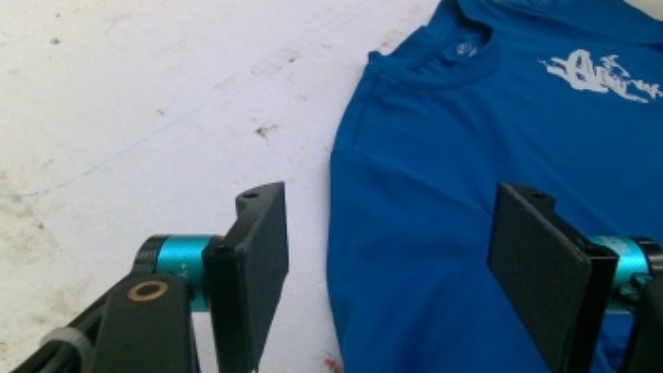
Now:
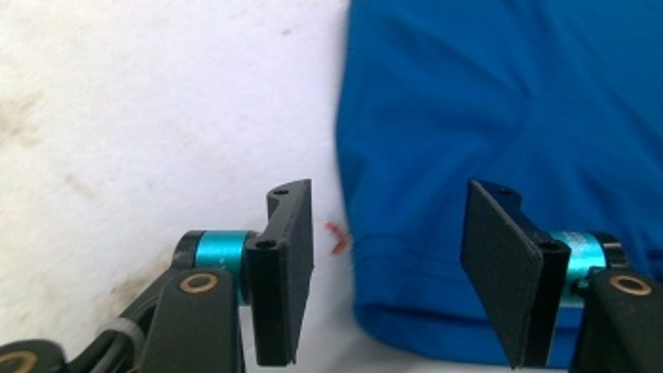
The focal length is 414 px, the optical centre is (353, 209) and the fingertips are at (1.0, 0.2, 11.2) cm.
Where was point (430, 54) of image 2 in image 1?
[401, 189]
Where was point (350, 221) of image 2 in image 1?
[344, 356]
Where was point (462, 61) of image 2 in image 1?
[430, 191]
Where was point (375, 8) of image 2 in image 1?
[351, 157]
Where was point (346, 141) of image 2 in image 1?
[335, 284]
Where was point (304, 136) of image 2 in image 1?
[299, 278]
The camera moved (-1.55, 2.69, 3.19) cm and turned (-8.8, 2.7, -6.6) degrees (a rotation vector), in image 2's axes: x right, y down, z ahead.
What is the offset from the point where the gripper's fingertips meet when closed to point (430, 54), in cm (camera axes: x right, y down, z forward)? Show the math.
Same point in image 1: (401, 189)
Lens distortion: small
Without the rotation = (401, 189) rotated by (8.8, -2.7, 6.6) degrees = (388, 129)
Parallax in y = 129 − 54 = 75 px
Pixels from centre = 129 − 209 = -80 px
Depth = (focal length × move down − pixels from centre × move ahead) / parallax = (414 × 2.69 − (-80) × 3.19) / 75 = (1113.66 − (-255.2)) / 75 = 1368.86 / 75 = 18.3 cm
Right of the camera = (x − centre x) × depth / focal length = (430 − 353) × 18.3 / 414 = 3.4 cm
Down from the camera = (y − centre y) × depth / focal length = (54 − 209) × 18.3 / 414 = -6.9 cm
Offset = (right, down, depth) − fingertips = (3.4, -6.9, 18.3) − (1.0, 0.2, 11.2) = (2.4, -7.1, 7.1) cm
Between the fingers? no
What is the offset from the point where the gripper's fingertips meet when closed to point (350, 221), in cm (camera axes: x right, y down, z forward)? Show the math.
Same point in image 1: (344, 356)
Lens distortion: small
Without the rotation = (344, 356) rotated by (8.8, -2.7, 6.6) degrees = (313, 285)
Parallax in y = 285 − 221 = 64 px
Pixels from centre = 285 − 209 = 76 px
Depth = (focal length × move down − pixels from centre × move ahead) / parallax = (414 × 2.69 − 76 × 3.19) / 64 = (1113.66 − 242.44) / 64 = 871.22 / 64 = 13.6 cm
Right of the camera = (x − centre x) × depth / focal length = (350 − 353) × 13.6 / 414 = -0.1 cm
Down from the camera = (y − centre y) × depth / focal length = (221 − 209) × 13.6 / 414 = 0.4 cm
Offset = (right, down, depth) − fingertips = (-0.1, 0.4, 13.6) − (1.0, 0.2, 11.2) = (-1.1, 0.2, 2.4) cm
Between the fingers? no
